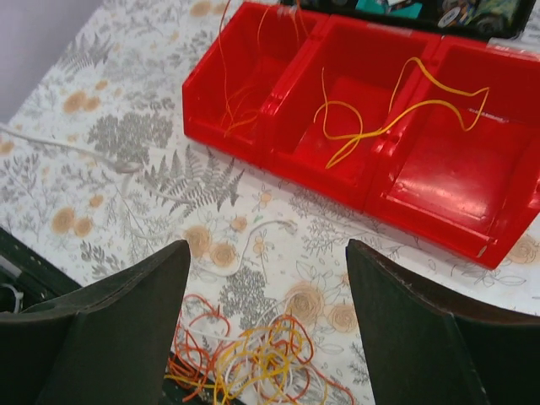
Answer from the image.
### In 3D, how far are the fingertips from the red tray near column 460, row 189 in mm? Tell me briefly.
That's about 267 millimetres.

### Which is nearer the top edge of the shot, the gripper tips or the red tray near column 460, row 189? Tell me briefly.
The red tray near column 460, row 189 is closer to the top edge than the gripper tips.

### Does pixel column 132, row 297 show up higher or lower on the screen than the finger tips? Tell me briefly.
Pixel column 132, row 297 is lower in the photo.

